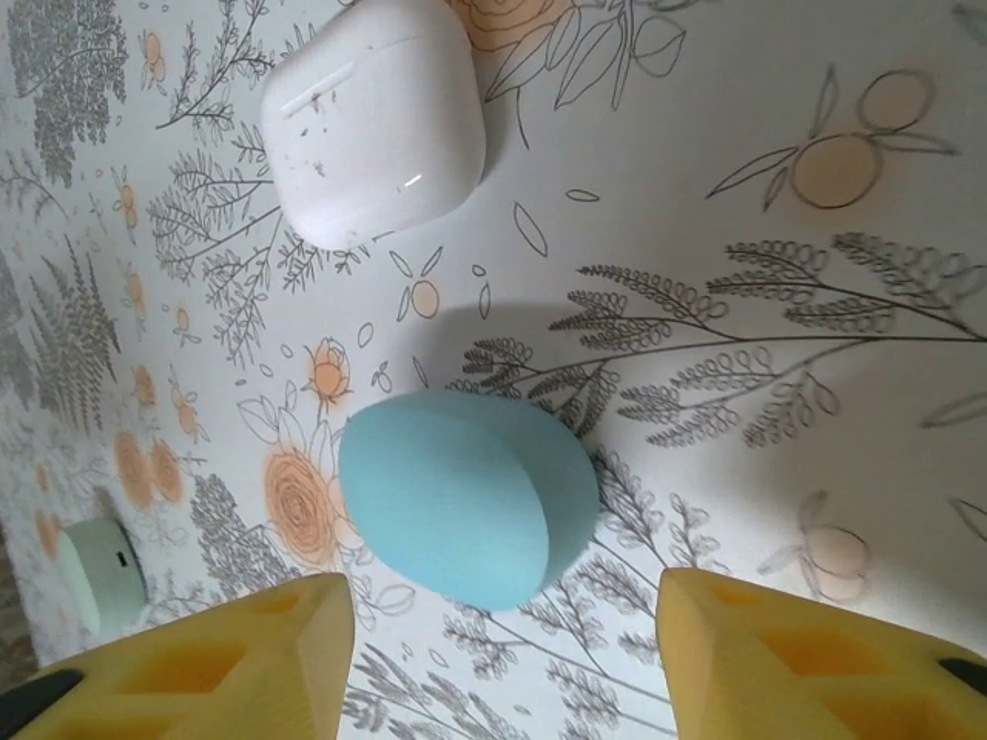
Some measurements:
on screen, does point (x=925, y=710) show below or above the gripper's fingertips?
below

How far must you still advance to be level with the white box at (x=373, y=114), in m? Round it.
0.06

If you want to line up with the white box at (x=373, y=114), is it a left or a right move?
left

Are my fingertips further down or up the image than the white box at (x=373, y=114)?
down

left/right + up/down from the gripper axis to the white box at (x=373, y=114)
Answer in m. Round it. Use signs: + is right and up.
[-0.02, 0.07]

